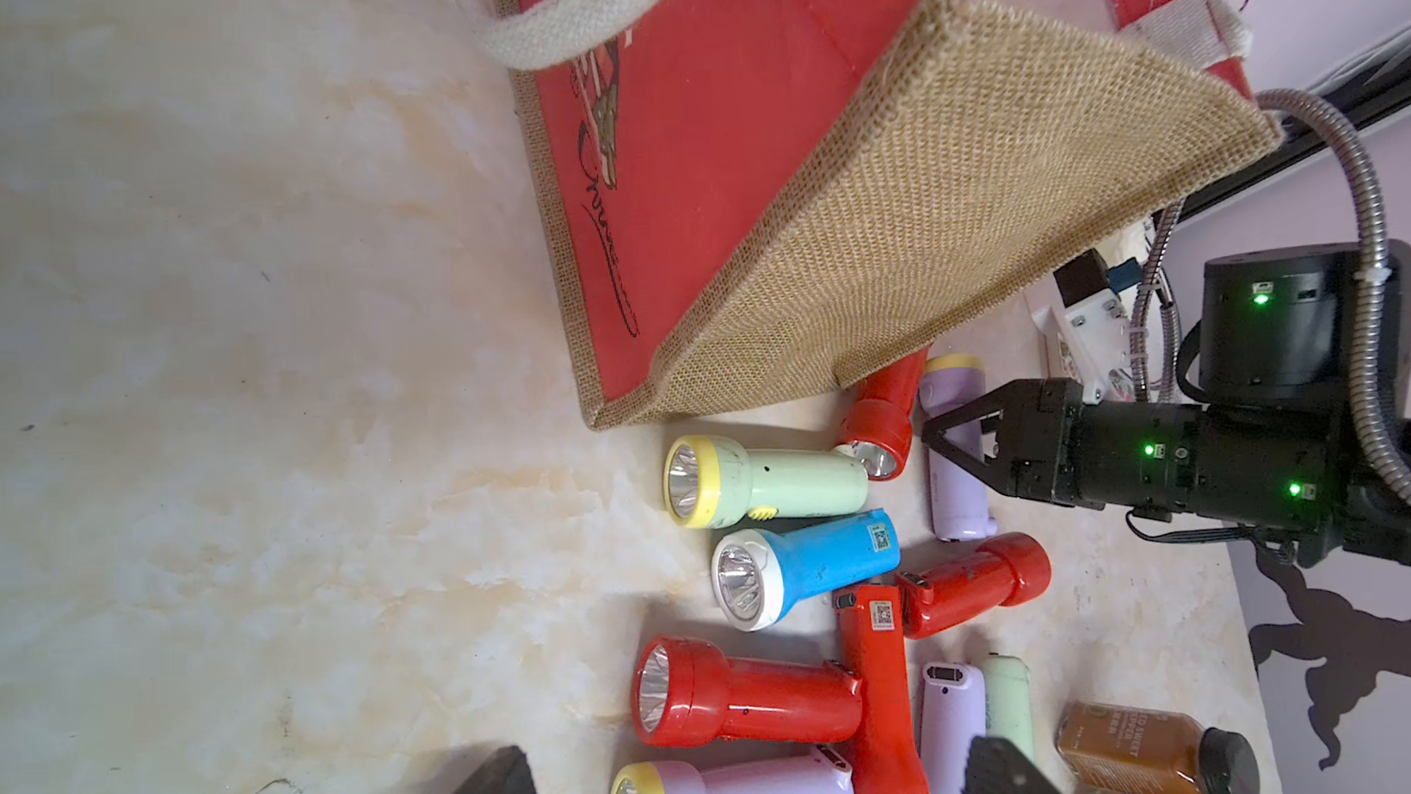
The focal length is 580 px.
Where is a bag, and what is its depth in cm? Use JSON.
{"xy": [838, 147], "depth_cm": 13.5}
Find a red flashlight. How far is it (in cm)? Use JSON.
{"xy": [1005, 571], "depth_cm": 39.1}
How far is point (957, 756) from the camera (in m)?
0.336
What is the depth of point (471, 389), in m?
0.276
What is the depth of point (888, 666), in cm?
32.7
